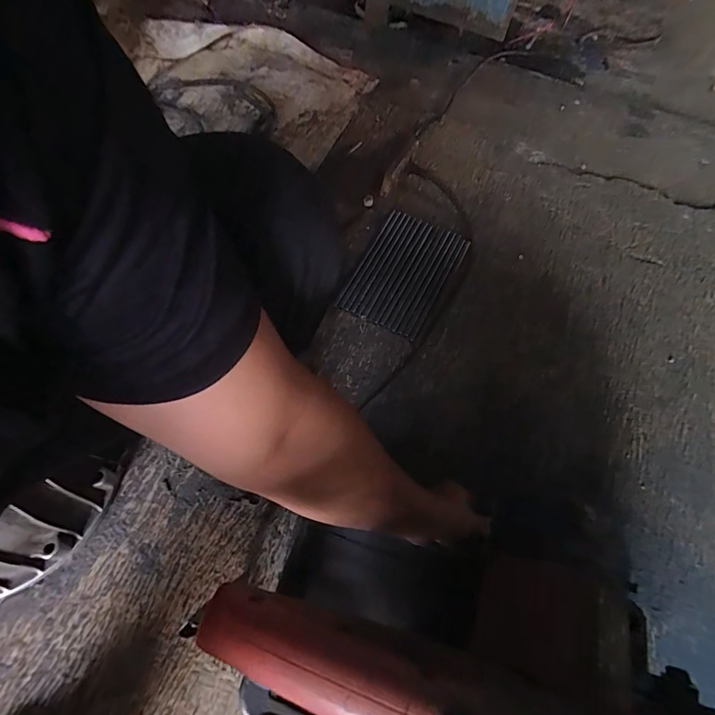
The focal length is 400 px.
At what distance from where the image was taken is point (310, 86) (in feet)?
3.501

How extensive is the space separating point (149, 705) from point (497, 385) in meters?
0.640

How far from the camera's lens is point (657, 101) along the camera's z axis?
42.00 inches

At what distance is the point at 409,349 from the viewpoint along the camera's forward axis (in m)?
0.714

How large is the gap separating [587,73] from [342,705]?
1.460 meters

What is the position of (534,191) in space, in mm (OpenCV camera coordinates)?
(389, -366, 885)

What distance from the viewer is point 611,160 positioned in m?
0.961

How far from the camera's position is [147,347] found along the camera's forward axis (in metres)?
0.195

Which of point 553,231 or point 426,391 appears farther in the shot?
point 553,231

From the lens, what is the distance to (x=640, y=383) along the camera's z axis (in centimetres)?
71.5

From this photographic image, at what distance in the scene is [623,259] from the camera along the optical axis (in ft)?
2.718

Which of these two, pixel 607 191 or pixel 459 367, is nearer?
pixel 459 367

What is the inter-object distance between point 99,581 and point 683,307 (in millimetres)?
1085

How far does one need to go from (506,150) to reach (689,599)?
0.916 meters

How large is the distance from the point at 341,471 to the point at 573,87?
47.47 inches

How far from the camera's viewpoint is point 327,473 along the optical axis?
0.318m

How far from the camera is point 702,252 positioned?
849 millimetres

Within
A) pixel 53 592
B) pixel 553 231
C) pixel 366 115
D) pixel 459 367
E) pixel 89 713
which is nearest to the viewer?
pixel 89 713

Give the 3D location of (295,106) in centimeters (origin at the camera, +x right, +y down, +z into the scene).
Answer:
(-16.0, -65.1, 104.4)

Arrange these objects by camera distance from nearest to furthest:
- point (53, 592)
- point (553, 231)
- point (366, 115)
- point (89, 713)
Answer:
point (89, 713), point (53, 592), point (553, 231), point (366, 115)

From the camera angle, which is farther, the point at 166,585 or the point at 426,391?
the point at 426,391

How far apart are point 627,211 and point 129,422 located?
1.025 metres

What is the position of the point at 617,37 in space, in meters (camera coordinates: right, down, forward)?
(0.755, -0.927, 1.167)
